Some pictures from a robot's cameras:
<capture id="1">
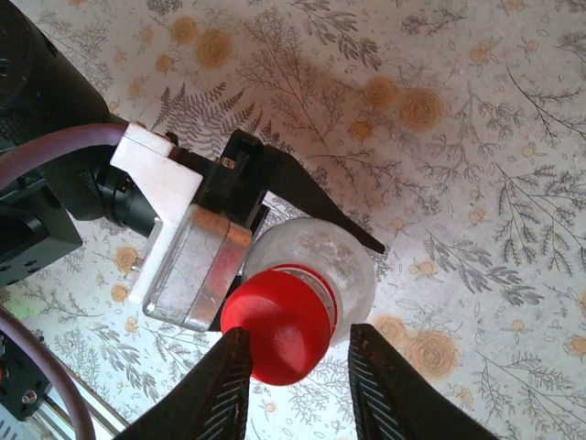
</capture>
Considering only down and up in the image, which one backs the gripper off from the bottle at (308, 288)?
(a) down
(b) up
a

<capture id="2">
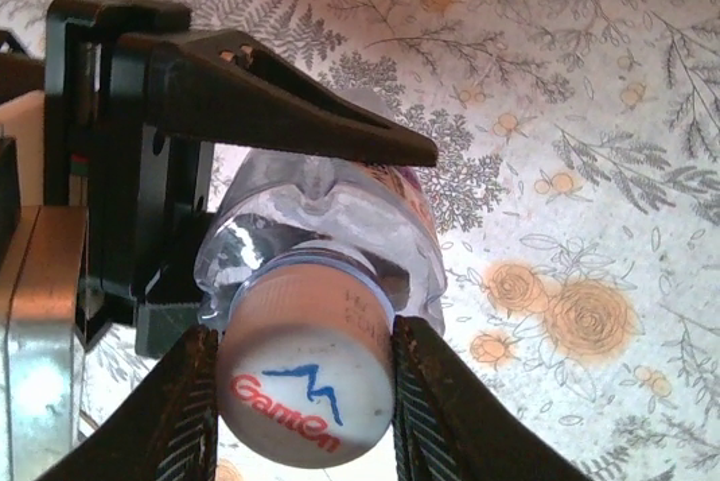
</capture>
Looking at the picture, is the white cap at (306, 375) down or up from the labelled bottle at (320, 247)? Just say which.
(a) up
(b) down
b

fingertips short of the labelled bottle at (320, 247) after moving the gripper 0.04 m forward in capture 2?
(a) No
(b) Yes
a

